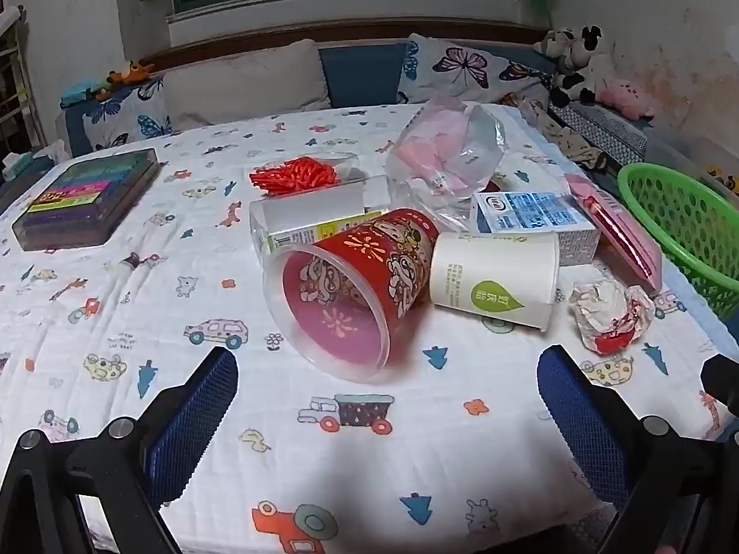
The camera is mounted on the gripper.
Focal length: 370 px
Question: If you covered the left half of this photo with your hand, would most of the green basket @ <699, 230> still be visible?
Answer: yes

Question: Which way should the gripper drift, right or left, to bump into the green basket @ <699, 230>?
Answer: right

